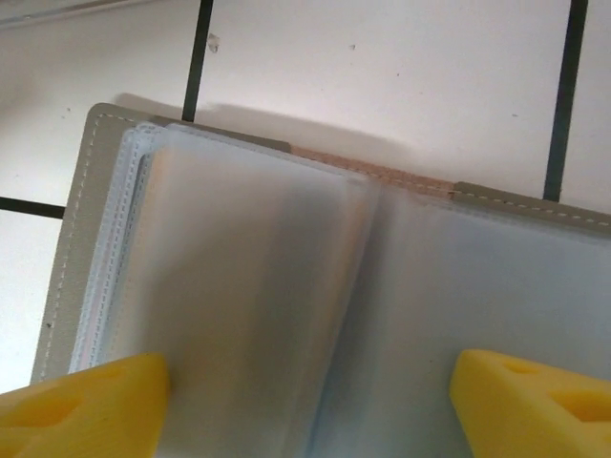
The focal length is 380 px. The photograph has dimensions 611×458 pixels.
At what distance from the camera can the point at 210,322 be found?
94 millimetres

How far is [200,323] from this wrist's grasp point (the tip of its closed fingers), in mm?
31

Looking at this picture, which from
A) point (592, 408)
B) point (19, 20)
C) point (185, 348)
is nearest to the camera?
point (592, 408)

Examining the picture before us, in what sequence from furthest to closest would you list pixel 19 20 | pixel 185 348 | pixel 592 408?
1. pixel 19 20
2. pixel 185 348
3. pixel 592 408

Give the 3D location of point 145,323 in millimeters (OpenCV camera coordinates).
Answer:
(-41, 24, 97)

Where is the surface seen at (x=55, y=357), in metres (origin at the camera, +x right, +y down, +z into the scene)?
(-0.075, 0.038, 0.113)

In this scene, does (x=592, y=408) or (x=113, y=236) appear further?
(x=113, y=236)

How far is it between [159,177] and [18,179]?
0.06m

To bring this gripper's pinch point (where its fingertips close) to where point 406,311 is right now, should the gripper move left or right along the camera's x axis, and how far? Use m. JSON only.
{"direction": "right", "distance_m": 0.021}

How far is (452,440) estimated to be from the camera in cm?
8.8

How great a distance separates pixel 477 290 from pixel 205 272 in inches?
2.57

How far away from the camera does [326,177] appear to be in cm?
9.1

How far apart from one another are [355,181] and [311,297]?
0.097 ft

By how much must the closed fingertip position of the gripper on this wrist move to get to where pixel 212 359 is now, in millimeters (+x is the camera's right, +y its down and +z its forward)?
(-25, -3, 1)

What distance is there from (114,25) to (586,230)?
144 millimetres

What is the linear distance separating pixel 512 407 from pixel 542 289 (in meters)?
0.03

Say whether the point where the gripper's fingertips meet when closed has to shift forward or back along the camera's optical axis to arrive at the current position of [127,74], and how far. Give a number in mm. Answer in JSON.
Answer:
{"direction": "forward", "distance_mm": 20}

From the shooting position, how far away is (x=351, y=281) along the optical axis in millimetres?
90

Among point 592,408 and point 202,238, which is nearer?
point 592,408

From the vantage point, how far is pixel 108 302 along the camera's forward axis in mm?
100

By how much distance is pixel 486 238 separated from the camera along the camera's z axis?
0.09 m

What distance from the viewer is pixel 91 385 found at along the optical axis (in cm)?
7.3

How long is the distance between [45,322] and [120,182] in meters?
0.05

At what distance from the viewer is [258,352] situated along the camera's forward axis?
92 mm

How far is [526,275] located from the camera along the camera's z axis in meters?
0.09

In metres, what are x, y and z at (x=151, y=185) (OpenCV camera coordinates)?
(-0.040, -0.012, 0.099)
